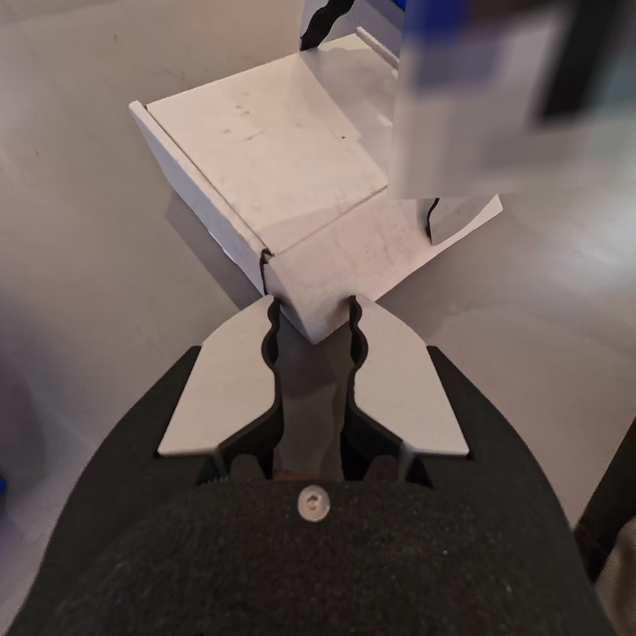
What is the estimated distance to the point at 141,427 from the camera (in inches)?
2.60

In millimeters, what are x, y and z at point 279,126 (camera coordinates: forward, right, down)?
(139, -20, -100)

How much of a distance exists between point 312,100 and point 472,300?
160 millimetres

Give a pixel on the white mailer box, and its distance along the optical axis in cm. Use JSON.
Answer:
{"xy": [268, 161], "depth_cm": 13.1}

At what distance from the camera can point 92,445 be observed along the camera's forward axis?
13.0cm

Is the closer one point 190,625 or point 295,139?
point 190,625

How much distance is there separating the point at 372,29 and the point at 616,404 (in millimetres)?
387

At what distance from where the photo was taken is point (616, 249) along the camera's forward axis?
0.221 meters

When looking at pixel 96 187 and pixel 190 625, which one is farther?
pixel 96 187

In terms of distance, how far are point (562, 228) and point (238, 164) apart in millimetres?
257

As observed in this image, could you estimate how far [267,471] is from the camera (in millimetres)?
137

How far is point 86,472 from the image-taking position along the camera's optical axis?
0.187 ft

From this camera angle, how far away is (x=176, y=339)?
151 millimetres

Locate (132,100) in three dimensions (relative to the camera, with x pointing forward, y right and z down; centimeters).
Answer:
(19.8, -13.8, -16.2)

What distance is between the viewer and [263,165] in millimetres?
129

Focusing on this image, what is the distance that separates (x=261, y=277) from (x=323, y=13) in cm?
14.4

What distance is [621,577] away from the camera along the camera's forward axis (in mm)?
201

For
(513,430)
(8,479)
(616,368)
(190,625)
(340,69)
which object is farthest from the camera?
(616,368)
